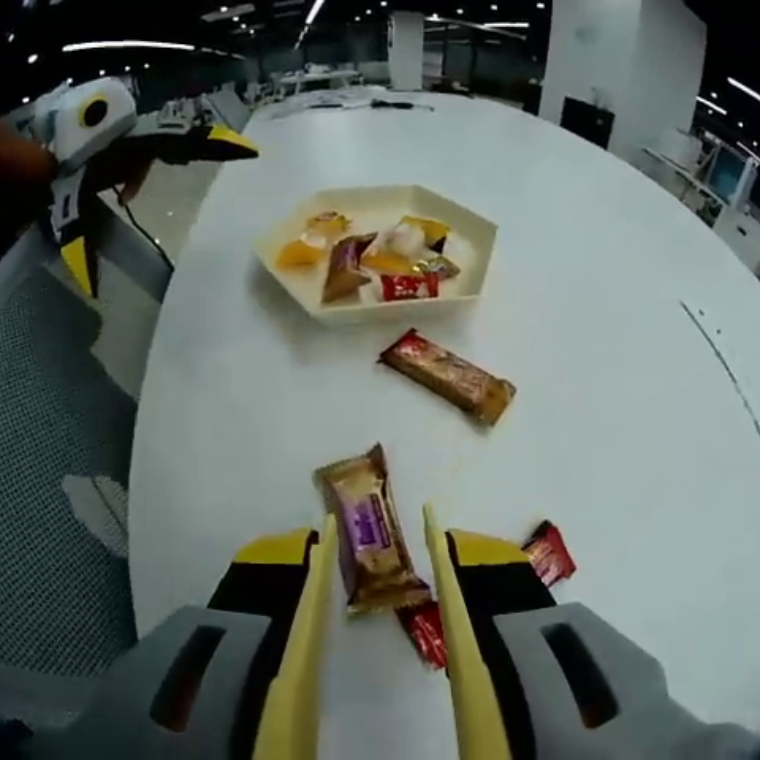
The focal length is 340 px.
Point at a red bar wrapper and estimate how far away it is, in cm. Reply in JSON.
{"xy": [553, 562], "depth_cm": 14.0}
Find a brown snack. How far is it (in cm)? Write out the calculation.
Position in the image: (482, 395)
Endpoints: (396, 342), (504, 408)
Apparent span = √((504 - 396)² + (408 - 342)²) = 127 px
Real span ≈ 8.1 cm
Depth = focal length × real span / apparent span = 340 × 8.1 / 127 = 21.7 cm
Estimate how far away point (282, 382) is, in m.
0.219
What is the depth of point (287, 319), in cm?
25.2
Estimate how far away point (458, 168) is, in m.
0.446
